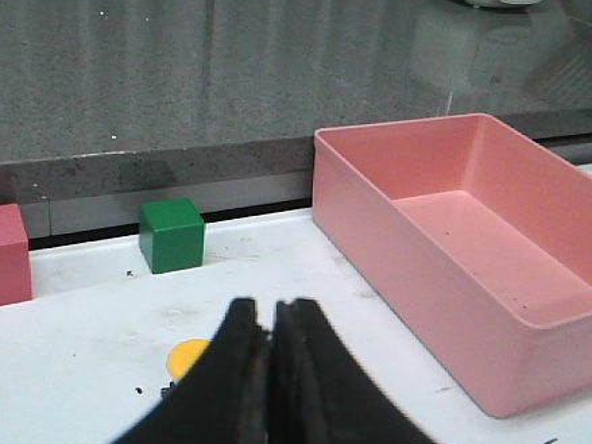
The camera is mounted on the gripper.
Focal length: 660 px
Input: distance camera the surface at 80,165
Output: about 58.3 centimetres
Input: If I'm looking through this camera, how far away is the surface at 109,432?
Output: about 45.7 centimetres
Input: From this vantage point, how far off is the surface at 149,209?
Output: about 60.3 centimetres
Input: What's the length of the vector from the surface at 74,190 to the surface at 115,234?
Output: about 6.9 centimetres
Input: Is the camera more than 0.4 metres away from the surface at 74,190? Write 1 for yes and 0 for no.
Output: 1
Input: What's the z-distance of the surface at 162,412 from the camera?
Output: about 8.0 centimetres
